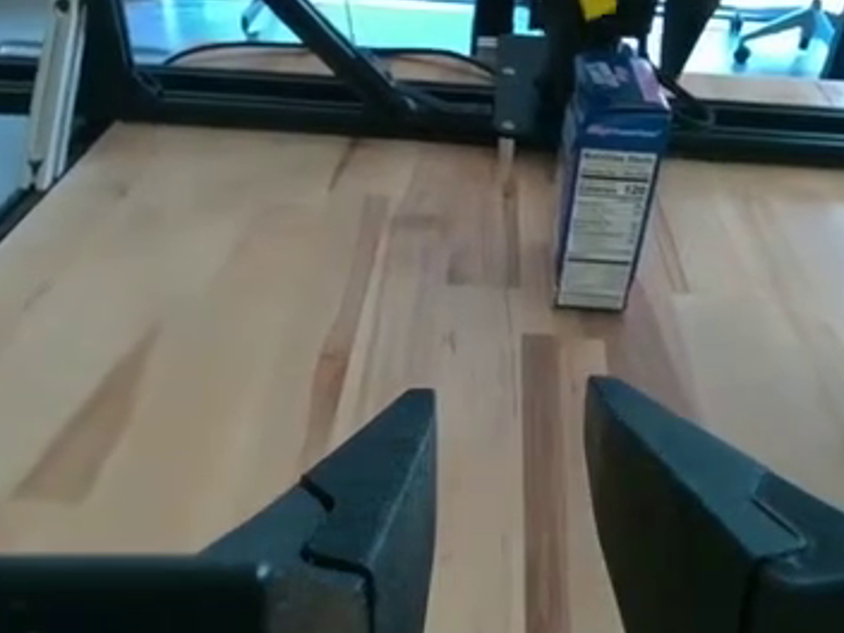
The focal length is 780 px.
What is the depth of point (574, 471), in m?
0.344
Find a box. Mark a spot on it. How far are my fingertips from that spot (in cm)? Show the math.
Where the fingertips would meet: at (516, 406), depth: about 10.9 cm
Box: at (617, 106), depth: about 36.8 cm
Forward = object depth - fingertip depth = 36.8 - 10.9 = 25.9 cm
Right of the fingertips: about 7.3 cm
Down from the fingertips: about -9.8 cm
Total distance = sqrt(forward^2 + right^2 + down^2) = sqrt(25.9^2 + 7.3^2 + (-9.8)^2) = 28.6 cm
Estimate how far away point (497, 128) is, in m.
0.583
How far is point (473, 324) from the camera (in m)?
0.423
